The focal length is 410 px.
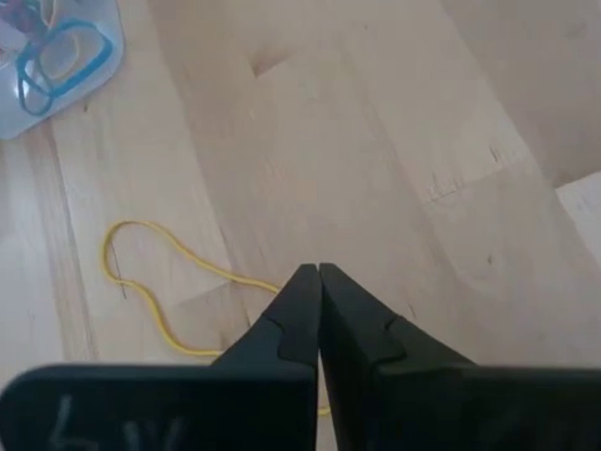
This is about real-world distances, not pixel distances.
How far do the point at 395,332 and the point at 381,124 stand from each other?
0.137m

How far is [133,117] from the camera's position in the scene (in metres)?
0.239

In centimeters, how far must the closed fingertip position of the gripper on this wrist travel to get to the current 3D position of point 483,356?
9.1

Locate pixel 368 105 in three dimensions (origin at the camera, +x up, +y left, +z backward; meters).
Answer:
(0.057, -0.032, -0.194)

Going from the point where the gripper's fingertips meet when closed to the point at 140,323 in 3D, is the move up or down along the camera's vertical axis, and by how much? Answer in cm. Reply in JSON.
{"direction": "down", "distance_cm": 3.4}

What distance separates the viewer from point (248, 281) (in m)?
0.197

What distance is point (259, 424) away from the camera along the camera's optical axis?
0.035 meters

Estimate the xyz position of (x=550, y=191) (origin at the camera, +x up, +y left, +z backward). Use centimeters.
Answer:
(1.4, -9.8, -16.5)

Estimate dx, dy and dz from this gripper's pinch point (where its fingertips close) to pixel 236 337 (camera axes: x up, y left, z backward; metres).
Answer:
(-0.036, 0.035, -0.085)

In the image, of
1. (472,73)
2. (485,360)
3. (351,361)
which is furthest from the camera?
(472,73)

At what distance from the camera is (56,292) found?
23.5 cm

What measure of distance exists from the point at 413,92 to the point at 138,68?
16.5cm

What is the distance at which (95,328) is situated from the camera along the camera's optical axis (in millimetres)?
221

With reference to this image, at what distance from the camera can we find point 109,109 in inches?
9.68

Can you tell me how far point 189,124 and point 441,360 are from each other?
0.198m

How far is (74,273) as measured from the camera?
23.3 cm

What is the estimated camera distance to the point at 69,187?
24.6 cm

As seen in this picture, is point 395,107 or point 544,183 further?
point 395,107

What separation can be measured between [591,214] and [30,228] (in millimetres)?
298

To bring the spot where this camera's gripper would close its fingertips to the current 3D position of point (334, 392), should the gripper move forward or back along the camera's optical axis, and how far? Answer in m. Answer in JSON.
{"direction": "back", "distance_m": 0.024}

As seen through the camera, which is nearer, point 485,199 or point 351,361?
point 351,361

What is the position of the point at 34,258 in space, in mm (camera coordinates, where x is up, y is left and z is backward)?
(-21, 167, -245)

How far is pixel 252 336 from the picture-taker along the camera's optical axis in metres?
0.068

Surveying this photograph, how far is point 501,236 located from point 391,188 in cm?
4.8

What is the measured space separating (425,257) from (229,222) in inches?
3.74

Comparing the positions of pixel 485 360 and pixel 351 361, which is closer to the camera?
pixel 351 361

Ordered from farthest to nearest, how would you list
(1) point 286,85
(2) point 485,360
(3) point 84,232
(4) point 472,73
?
1. (3) point 84,232
2. (1) point 286,85
3. (4) point 472,73
4. (2) point 485,360
